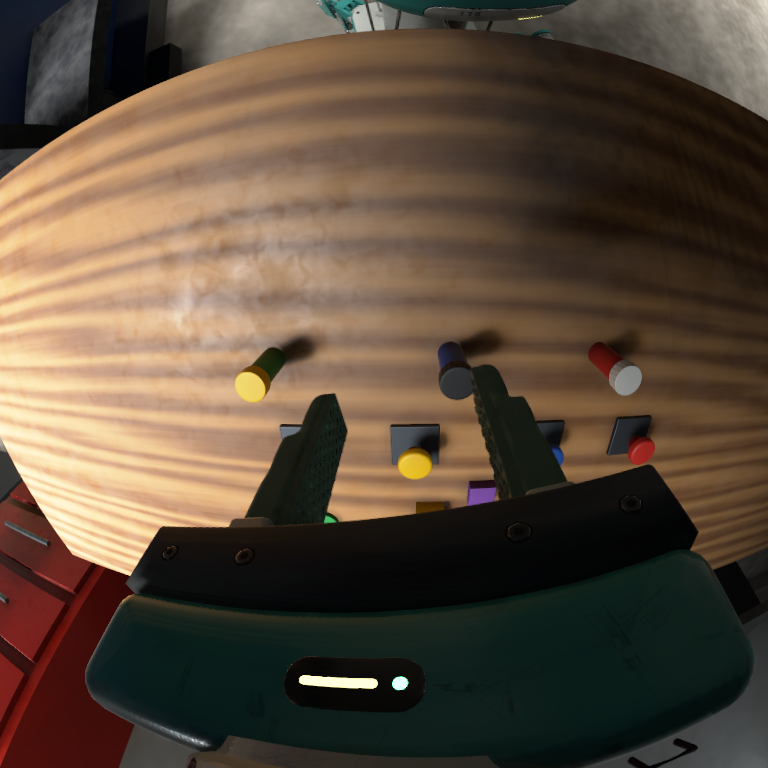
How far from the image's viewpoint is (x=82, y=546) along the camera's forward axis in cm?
70.4

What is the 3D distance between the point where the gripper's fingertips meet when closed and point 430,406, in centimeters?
28.0

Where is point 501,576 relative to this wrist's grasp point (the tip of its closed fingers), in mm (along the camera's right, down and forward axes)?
(8, 22, -105)

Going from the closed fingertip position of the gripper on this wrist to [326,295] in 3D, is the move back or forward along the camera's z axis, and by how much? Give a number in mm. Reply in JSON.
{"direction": "forward", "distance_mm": 224}

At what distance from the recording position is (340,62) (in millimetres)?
263

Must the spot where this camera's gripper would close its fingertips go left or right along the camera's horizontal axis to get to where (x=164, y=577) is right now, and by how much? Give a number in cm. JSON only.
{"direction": "left", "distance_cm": 5.4}

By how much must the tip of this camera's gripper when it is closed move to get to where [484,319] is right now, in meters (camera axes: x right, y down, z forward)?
(0.097, -0.075, 0.224)

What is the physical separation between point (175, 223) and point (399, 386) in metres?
0.323

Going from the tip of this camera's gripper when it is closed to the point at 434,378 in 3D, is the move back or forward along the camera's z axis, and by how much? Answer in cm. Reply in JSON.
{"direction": "forward", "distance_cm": 25.9}

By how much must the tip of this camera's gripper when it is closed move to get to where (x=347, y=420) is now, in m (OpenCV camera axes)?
(-0.054, 0.037, 0.292)

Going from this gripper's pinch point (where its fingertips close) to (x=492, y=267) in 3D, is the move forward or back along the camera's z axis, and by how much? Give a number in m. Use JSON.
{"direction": "forward", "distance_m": 0.199}

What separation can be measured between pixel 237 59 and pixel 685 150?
505 millimetres

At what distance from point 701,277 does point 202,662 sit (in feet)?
1.762

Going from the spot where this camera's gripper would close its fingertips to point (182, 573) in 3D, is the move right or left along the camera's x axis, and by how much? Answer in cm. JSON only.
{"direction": "left", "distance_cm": 5.0}

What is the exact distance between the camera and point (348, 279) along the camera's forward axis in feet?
1.205

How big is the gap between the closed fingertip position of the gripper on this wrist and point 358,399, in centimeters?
28.0

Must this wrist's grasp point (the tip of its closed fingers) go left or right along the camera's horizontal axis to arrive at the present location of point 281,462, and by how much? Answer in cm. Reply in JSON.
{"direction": "left", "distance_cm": 4.2}

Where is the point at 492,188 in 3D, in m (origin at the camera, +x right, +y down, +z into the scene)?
(0.106, -0.191, 0.315)

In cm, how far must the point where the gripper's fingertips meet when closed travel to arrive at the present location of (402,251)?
24.3

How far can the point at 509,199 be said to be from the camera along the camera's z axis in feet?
1.044
